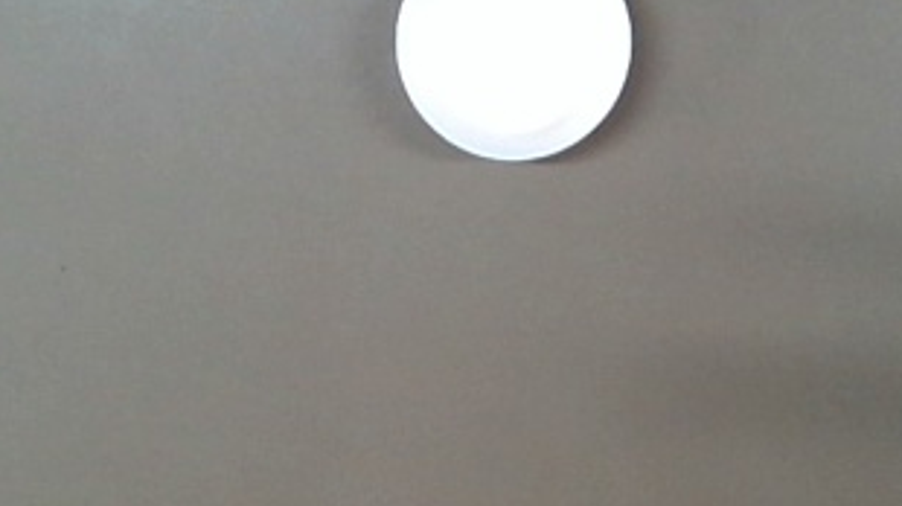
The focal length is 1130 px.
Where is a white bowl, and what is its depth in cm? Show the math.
Location: (513, 36)
Opposite edges: (397, 42), (629, 42)
Size in the image = 629 - 397 = 232 px
True size ≈ 12.2 cm
Distance = focal length × true size / size in the image = 1130 × 12.2 / 232 = 59.4 cm
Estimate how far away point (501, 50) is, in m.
0.611
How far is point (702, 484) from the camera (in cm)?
64.8
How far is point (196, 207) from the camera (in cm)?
63.4
